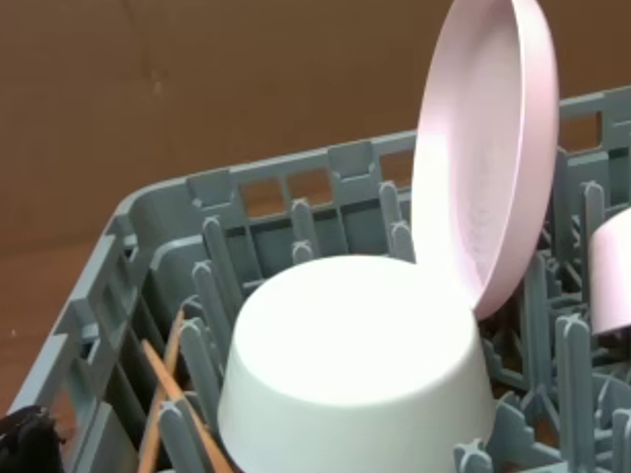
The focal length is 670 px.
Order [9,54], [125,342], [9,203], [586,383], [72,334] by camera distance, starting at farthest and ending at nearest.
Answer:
[9,203]
[9,54]
[125,342]
[72,334]
[586,383]

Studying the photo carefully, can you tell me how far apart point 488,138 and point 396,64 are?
0.749 ft

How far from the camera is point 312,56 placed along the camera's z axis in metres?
0.580

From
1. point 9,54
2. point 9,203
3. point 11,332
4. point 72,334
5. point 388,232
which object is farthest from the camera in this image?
point 9,203

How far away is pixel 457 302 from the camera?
10.73 inches

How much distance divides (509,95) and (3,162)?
0.481 meters

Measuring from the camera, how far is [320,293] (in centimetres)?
28.8

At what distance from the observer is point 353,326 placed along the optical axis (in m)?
0.267

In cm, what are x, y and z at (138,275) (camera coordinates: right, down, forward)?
(-10.7, 2.3, 42.1)

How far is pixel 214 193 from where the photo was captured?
1.481 feet

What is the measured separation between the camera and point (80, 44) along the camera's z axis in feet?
1.905

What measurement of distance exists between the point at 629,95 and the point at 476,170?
134mm

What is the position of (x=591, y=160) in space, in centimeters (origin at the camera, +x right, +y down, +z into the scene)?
(19.0, -5.2, 44.0)

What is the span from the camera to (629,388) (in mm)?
298

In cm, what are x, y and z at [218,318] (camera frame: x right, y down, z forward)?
(-6.1, 5.2, 43.5)

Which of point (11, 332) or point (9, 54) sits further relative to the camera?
point (9, 54)

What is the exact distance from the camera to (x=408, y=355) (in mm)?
248

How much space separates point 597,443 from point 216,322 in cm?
24.0

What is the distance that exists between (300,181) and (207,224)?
6.8cm

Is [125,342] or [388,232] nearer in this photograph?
[125,342]

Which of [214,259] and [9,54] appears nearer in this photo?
[214,259]

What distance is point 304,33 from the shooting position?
0.572m
